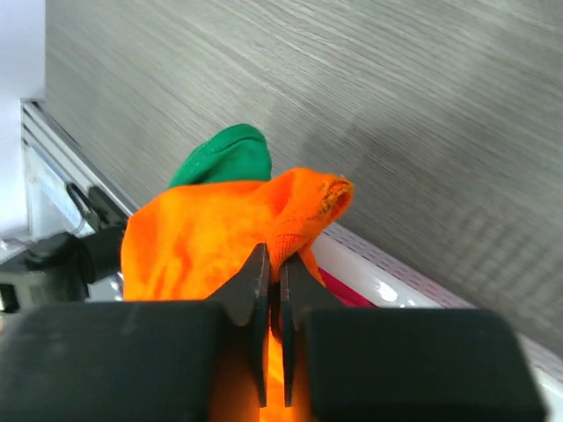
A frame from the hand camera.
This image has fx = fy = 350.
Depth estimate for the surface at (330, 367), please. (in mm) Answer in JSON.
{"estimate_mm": 37}

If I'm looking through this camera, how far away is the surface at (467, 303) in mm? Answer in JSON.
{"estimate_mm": 234}

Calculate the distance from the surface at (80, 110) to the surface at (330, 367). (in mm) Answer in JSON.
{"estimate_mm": 525}

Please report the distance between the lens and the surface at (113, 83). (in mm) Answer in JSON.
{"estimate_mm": 398}

